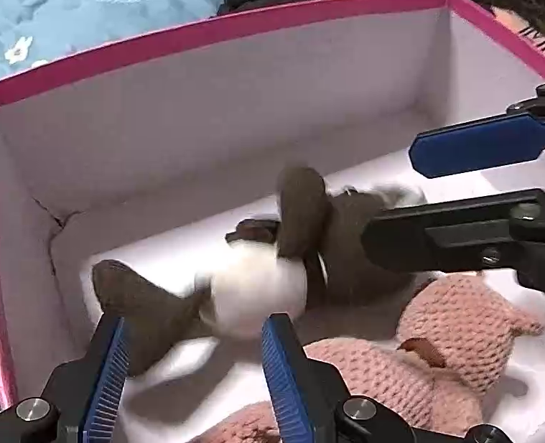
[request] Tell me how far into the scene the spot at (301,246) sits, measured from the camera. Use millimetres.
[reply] 182 millimetres
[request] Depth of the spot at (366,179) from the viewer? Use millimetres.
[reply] 281 millimetres
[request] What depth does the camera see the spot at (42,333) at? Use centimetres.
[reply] 14.4 centimetres
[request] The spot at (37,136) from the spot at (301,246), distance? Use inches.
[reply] 5.4 inches
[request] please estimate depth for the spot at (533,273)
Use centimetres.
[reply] 8.6 centimetres
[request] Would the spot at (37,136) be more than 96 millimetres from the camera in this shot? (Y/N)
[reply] Y
